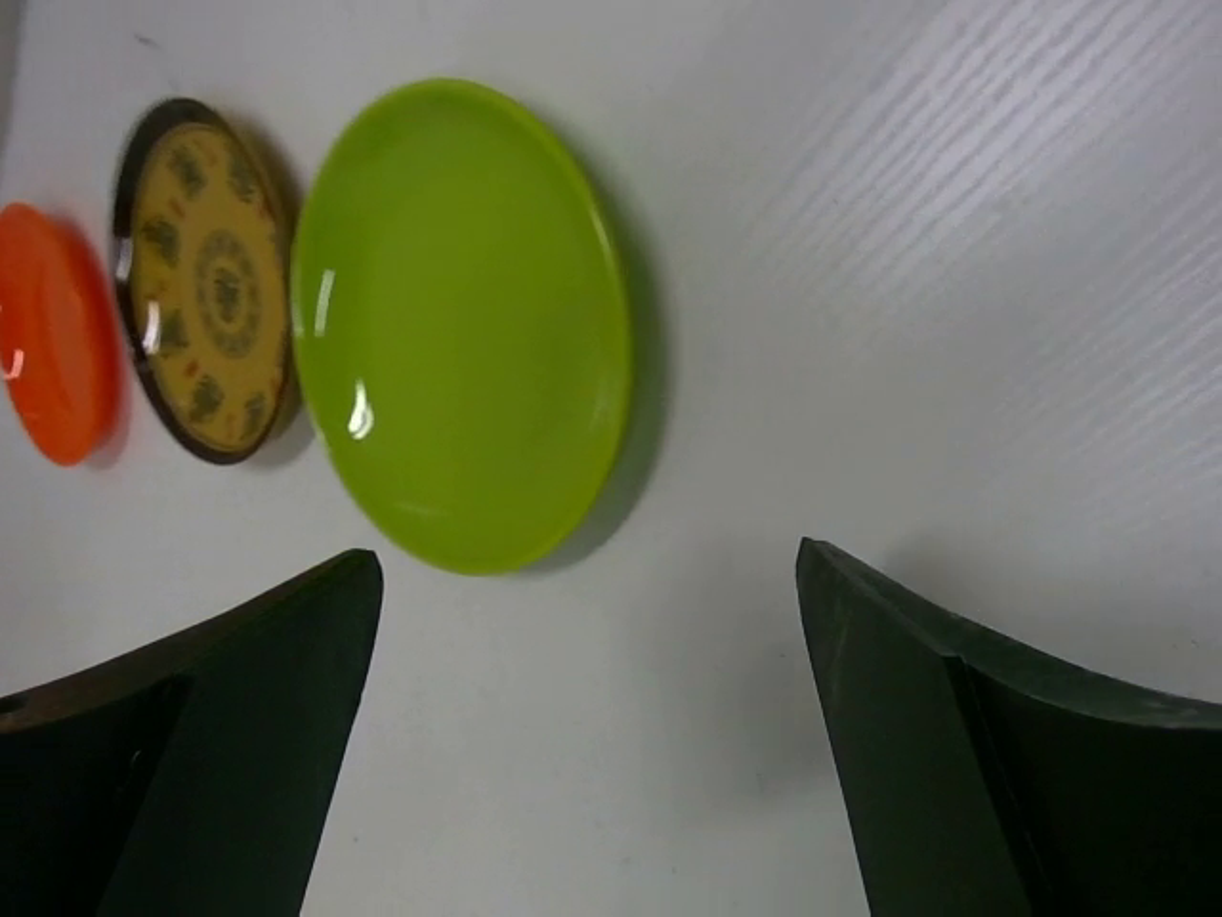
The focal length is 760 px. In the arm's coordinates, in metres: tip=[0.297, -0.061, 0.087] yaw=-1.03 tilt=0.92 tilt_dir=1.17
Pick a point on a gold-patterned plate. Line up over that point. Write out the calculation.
Gold-patterned plate: at (197, 224)
Going straight down, the gripper lands at: (750, 499)
Error right in the image ≈ -0.268 m
Error up in the image ≈ 0.096 m
Image right, in the arm's axes = (cos(yaw), sin(yaw)) = (cos(-1.03), sin(-1.03)) = (0.515, -0.857)
Image up, in the arm's axes = (-sin(yaw), cos(yaw)) = (0.857, 0.515)
Move = error right × image right + error up × image up = -0.268 × (0.515, -0.857) + 0.096 × (0.857, 0.515) = (-0.056, 0.279) m
Goal = tip + move = (0.297, -0.061) + (-0.056, 0.279) = (0.241, 0.218) m
Distance to move = √((-0.056)² + 0.279²) = 0.285 m
Already lined up (within 0.02 m)? 0.285 ≥ 0.02, so no
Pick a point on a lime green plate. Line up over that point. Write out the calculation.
Lime green plate: at (461, 300)
Going straight down, the gripper lands at: (750, 499)
Error right in the image ≈ -0.100 m
Error up in the image ≈ 0.055 m
Image right, in the arm's axes = (cos(yaw), sin(yaw)) = (cos(-1.03), sin(-1.03)) = (0.515, -0.857)
Image up, in the arm's axes = (-sin(yaw), cos(yaw)) = (0.857, 0.515)
Move = error right × image right + error up × image up = -0.100 × (0.515, -0.857) + 0.055 × (0.857, 0.515) = (-0.004, 0.114) m
Goal = tip + move = (0.297, -0.061) + (-0.004, 0.114) = (0.293, 0.053) m
Distance to move = √((-0.004)² + 0.114²) = 0.114 m
Already lined up (within 0.02 m)? 0.114 ≥ 0.02, so no
